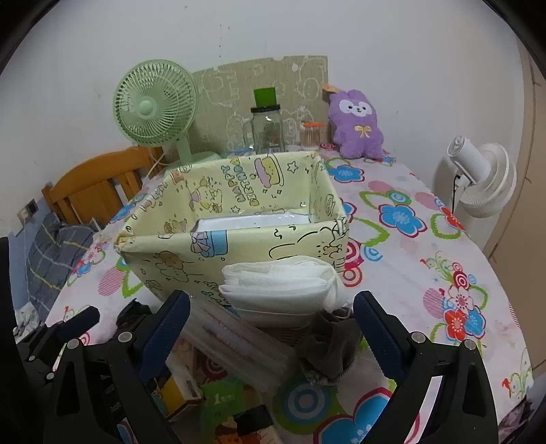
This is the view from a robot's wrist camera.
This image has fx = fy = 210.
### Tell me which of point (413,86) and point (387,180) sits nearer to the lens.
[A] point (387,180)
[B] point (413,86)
A

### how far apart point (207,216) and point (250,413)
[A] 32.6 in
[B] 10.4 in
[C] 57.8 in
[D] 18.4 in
B

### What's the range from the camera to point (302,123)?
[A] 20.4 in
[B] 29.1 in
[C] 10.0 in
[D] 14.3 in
A

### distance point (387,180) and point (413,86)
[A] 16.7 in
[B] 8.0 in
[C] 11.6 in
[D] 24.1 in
A

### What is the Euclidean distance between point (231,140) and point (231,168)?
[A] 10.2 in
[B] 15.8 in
B

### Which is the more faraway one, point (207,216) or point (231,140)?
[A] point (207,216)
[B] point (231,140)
B

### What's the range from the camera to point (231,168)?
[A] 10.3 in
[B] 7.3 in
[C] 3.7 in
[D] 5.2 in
A

